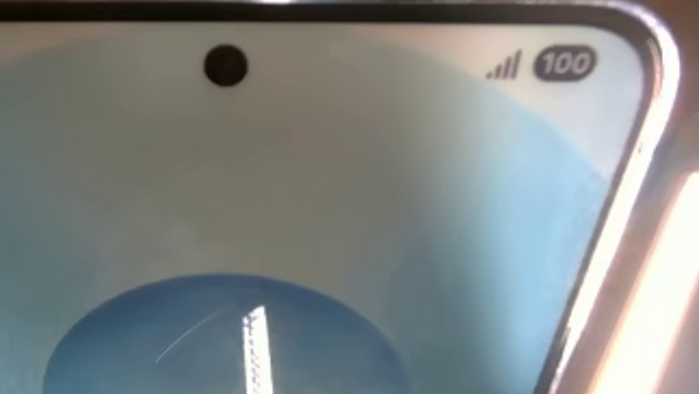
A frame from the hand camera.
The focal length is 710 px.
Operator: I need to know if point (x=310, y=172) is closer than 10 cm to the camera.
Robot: Yes.
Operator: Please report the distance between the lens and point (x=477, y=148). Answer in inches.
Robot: 2.5 in.
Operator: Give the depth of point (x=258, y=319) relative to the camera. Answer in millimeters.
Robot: 69 mm.
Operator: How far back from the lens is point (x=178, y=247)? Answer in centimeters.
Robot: 6.4 cm.
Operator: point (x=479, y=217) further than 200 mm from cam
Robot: No.
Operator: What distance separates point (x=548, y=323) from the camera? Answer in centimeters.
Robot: 7.3 cm.
